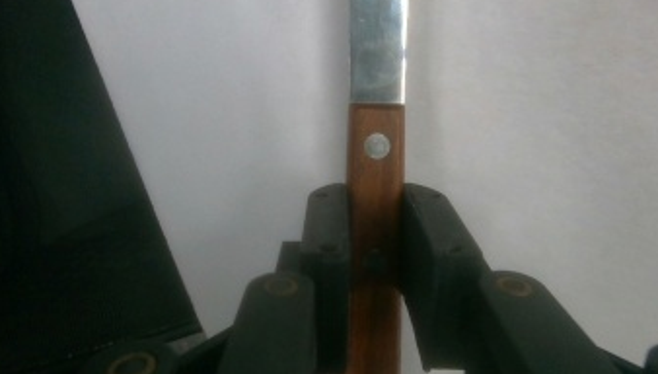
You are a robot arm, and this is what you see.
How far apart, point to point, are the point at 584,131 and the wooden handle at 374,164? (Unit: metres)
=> 0.076 metres
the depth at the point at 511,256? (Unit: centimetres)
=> 13.0 centimetres
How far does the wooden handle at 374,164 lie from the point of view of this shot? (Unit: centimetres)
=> 8.8 centimetres
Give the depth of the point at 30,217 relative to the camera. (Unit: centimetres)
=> 19.6 centimetres
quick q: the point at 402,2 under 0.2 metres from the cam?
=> Yep
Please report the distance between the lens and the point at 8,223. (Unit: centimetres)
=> 19.5 centimetres
